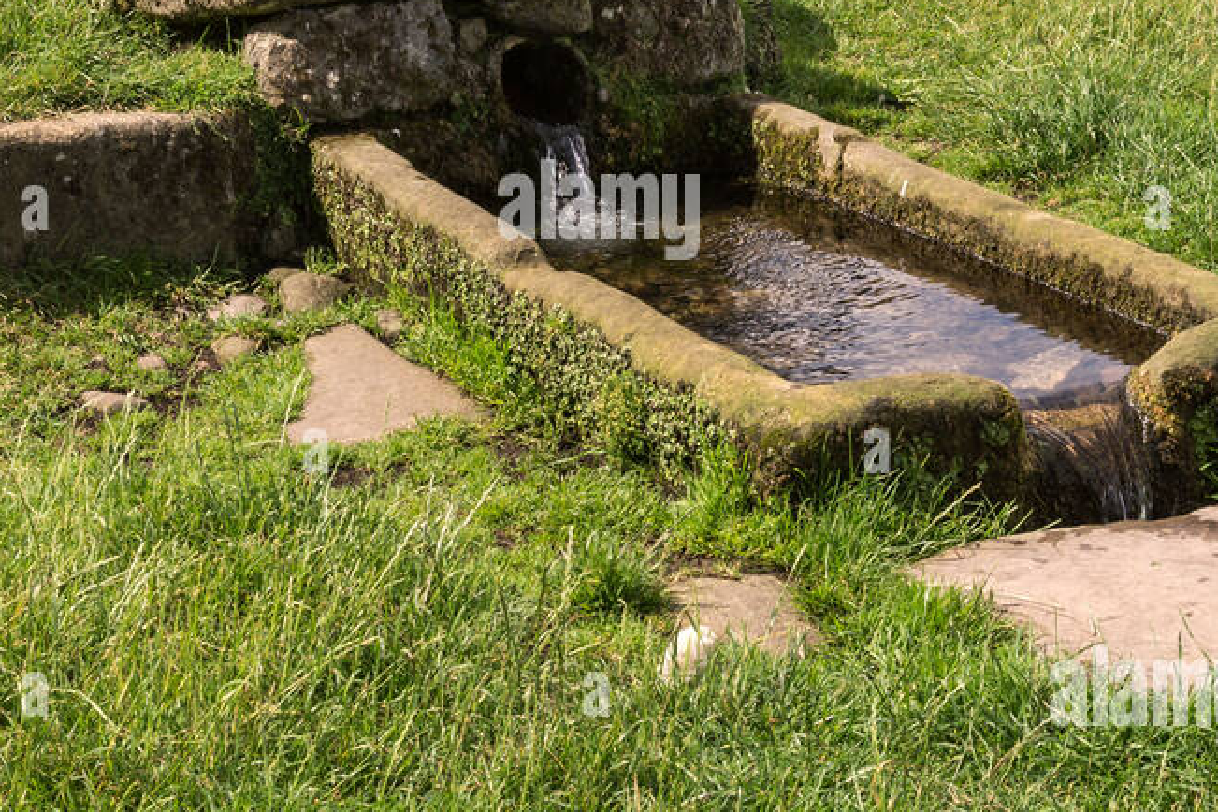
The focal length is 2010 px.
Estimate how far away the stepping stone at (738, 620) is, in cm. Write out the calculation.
Endpoints: (659, 667), (812, 626)
True size ≈ 35.5 cm
Size in the image = √((812 - 659)² + (667 - 626)²) = 158 px
Distance = focal length × true size / size in the image = 2010 × 35.5 / 158 = 451.6 cm
